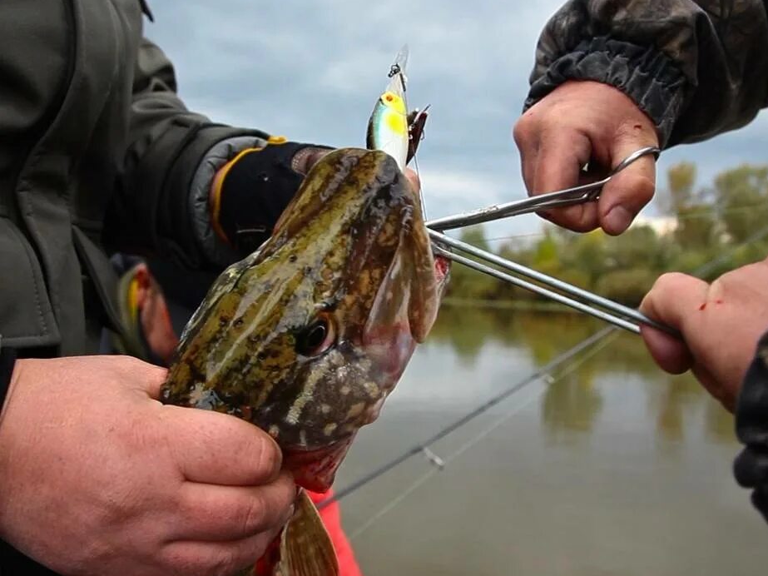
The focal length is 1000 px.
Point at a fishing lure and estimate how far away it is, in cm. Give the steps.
Position in the image: (396, 116)
Edge pixels: (399, 167), (403, 46)
Size in the image = √((403 - 399)² + (167 - 46)²) = 121 px
Physical size ≈ 7.5 cm
Distance from the camera = focal length · physical size / size in the image = 1000 · 7.5 / 121 = 62.0 cm
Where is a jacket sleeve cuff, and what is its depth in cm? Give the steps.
Position in the image: (623, 76)
Edge pixels: (552, 62), (682, 91)
Size in the image = √((682 - 552)² + (91 - 62)²) = 133 px
Physical size ≈ 9.4 cm
Distance from the camera = focal length · physical size / size in the image = 1000 · 9.4 / 133 = 70.7 cm
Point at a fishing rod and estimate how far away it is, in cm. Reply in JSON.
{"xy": [522, 385], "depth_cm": 127.0}
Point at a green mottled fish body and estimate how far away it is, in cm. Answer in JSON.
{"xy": [315, 332], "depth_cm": 58.7}
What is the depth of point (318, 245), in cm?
59.0
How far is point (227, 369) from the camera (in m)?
0.590
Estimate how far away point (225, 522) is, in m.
0.577
